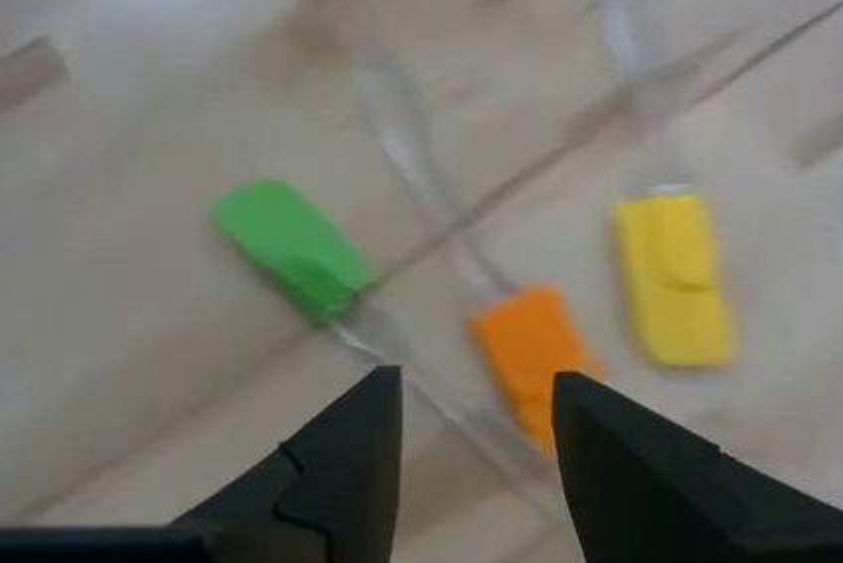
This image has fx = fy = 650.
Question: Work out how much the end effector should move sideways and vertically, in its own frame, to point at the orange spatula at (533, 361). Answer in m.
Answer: right: 0.033 meters and down: 0.054 meters

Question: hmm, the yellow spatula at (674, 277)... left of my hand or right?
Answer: right

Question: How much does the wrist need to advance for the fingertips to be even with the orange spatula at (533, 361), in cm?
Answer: 12.2 centimeters

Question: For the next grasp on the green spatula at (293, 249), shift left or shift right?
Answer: left

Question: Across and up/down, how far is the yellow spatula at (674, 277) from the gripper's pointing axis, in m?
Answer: right: 0.089 meters and down: 0.027 meters

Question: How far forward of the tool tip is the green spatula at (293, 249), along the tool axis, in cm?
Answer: 14.8 centimeters

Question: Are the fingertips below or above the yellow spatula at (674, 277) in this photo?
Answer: below

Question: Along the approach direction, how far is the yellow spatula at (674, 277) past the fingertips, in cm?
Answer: 13.9 centimeters

